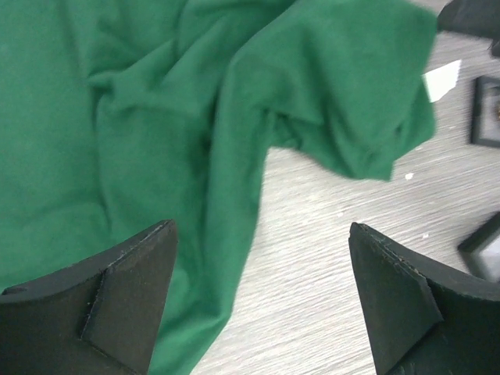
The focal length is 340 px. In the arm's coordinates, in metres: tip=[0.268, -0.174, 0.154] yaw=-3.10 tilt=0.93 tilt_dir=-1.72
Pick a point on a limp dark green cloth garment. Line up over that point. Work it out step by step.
Limp dark green cloth garment: pixel (119, 103)
Where the gripper would land: (229, 217)
Offset right in the image ≈ -0.080 m
Offset up in the image ≈ 0.086 m
Image right, in the arm's axes = (cos(yaw), sin(yaw)) = (cos(-3.10), sin(-3.10)) = (-0.999, -0.042)
Image up, in the arm's axes = (-sin(yaw), cos(yaw)) = (0.042, -0.999)
Move = offset right × image right + offset up × image up = -0.080 × (-0.999, -0.042) + 0.086 × (0.042, -0.999) = (0.084, -0.083) m
Target = tip + move = (0.268, -0.174) + (0.084, -0.083) = (0.352, -0.257) m
Length of the move = √(0.084² + (-0.083)²) = 0.118 m
Already lined up (within 0.02 m)? 0.118 ≥ 0.02, so no
